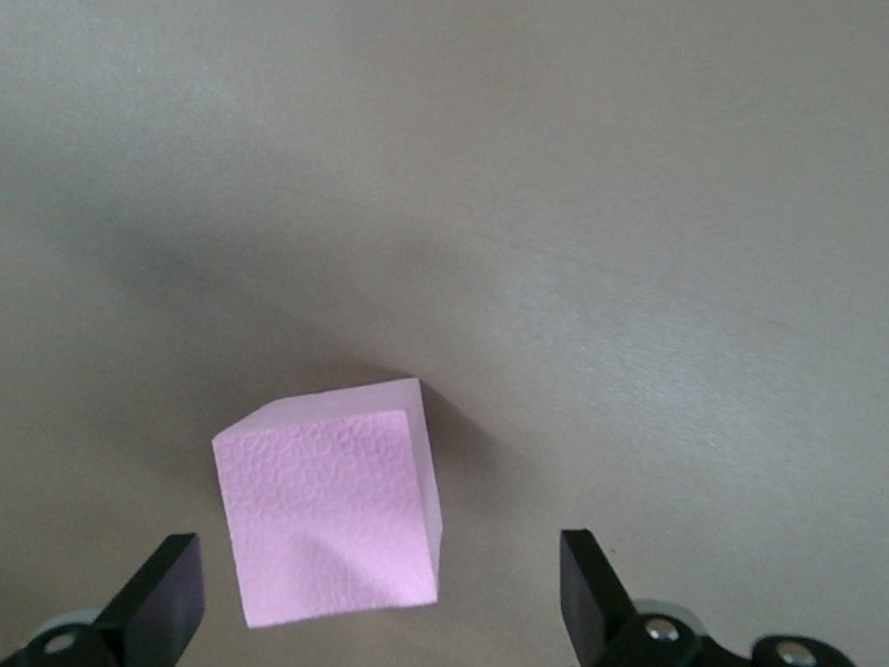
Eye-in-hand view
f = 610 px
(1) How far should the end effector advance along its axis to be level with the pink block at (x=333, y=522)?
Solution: 0.9 centimeters.
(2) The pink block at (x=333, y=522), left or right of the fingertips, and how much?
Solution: Left: 1.5 centimeters.
